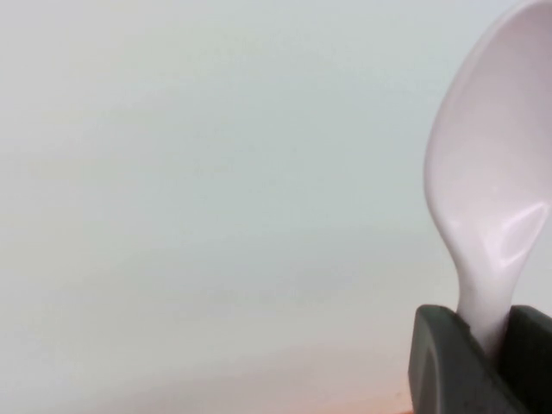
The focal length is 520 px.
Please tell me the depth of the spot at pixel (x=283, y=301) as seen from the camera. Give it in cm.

29.7 cm

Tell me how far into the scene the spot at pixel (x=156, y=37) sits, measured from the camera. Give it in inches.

9.7 in

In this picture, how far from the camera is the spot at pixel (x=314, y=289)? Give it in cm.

29.8 cm

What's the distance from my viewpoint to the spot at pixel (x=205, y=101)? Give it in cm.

25.8 cm

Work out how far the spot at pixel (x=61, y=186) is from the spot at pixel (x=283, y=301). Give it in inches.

5.2 in

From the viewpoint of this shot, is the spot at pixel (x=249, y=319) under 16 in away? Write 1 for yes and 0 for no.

1

